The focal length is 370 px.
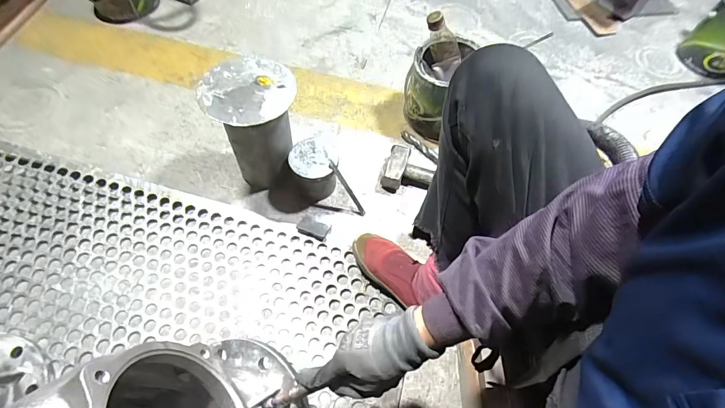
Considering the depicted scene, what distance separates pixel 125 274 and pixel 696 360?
2.445 ft

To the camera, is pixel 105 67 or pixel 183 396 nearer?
pixel 183 396

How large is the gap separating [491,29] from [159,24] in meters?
0.888

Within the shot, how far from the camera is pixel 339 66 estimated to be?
3.022 ft

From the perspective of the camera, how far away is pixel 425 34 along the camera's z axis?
99.3 centimetres

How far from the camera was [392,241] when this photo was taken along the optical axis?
703 mm

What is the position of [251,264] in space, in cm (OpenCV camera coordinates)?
(-19.9, 10.8, 67.3)

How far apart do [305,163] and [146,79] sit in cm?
48.6

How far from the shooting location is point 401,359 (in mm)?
385

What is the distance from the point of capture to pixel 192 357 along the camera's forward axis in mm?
380

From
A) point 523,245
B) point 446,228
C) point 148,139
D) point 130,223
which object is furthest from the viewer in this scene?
point 148,139

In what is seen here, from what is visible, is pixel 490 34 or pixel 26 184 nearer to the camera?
pixel 26 184

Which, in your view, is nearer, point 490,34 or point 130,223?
point 130,223

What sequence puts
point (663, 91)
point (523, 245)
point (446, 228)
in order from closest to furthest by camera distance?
1. point (523, 245)
2. point (446, 228)
3. point (663, 91)

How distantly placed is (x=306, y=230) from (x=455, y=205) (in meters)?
0.312

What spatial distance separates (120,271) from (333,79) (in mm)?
597

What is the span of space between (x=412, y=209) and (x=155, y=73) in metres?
0.703

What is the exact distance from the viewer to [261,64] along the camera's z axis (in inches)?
25.05

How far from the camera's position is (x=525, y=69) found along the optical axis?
1.336ft

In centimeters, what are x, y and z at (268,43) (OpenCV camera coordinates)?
(-24.2, -41.1, 96.0)

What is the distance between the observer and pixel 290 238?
2.290 feet

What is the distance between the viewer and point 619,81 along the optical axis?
0.946 meters

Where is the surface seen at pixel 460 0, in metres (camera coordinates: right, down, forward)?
(0.274, -0.567, 1.045)
